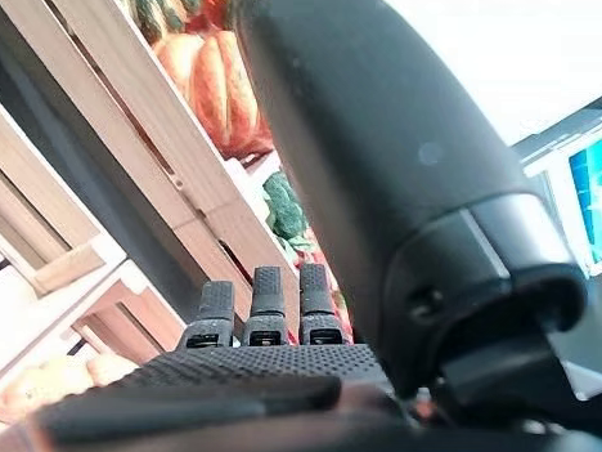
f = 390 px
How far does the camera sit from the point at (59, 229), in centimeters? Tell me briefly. The point at (59, 229) has a depth from the camera of 45.9 centimeters.
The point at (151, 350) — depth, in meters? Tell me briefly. The point at (151, 350) has a depth from the camera of 0.511 meters.
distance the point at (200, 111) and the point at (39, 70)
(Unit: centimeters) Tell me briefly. Measured in 3D, the distance from the point at (200, 111) to the point at (39, 70) is 17.3 centimeters.
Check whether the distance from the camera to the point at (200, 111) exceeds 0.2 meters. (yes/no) Yes
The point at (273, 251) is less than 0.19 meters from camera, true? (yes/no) No
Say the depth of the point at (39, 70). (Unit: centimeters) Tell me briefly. Measured from the camera, the point at (39, 70) is 41.7 centimeters away.
